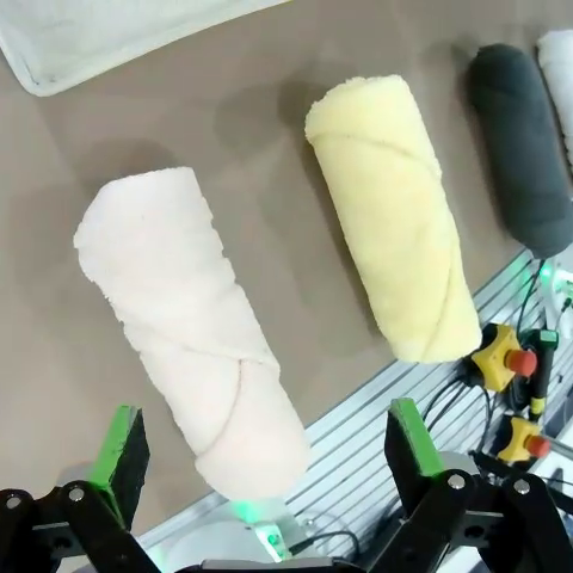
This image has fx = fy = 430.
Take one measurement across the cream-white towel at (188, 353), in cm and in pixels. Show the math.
Physical span ≈ 7.1 cm
Edges: (146, 372), (258, 322)
Span in the image = √((258 − 146)² + (372 − 322)²) = 123 px
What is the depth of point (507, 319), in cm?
65.2
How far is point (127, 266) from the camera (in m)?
0.21
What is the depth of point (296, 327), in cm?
32.7
